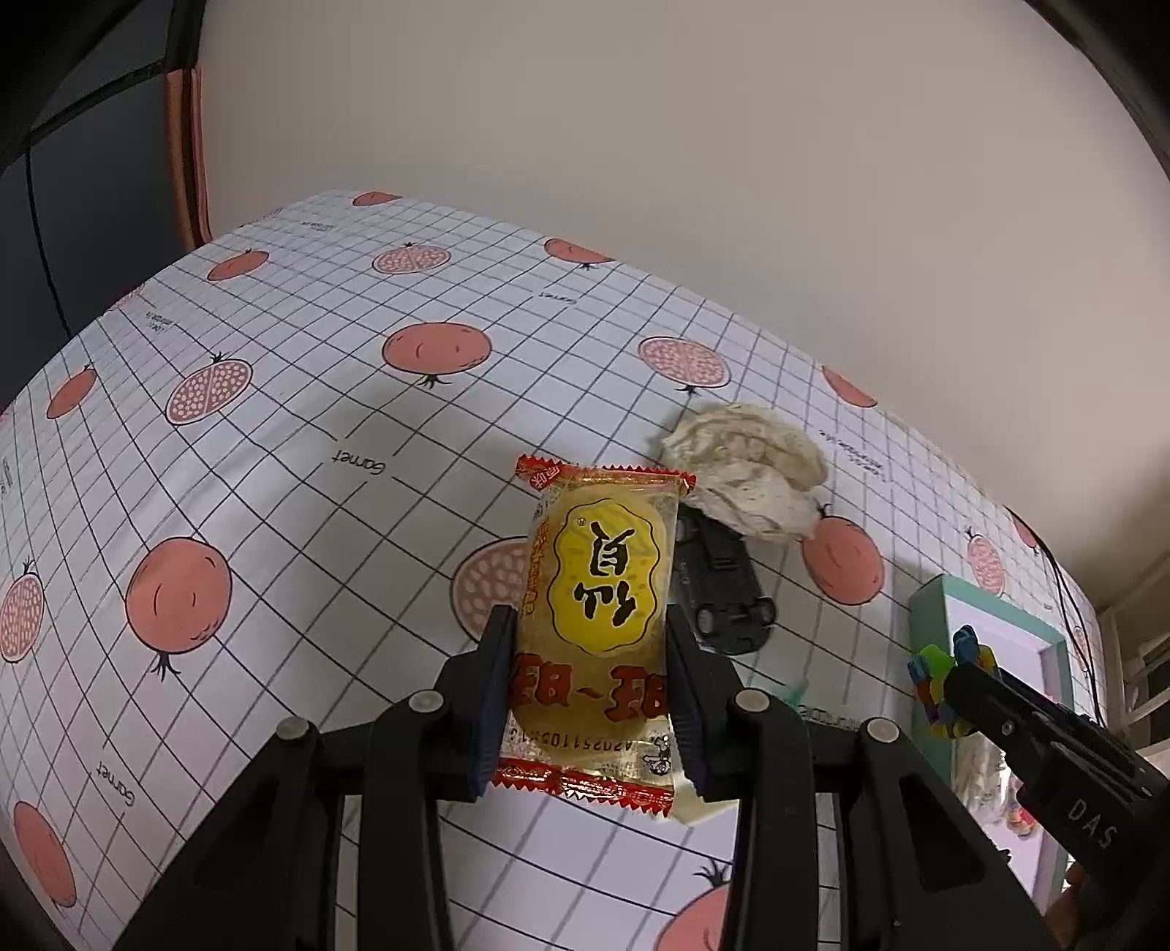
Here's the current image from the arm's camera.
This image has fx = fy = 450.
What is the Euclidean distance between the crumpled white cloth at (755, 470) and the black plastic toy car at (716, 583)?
0.055 m
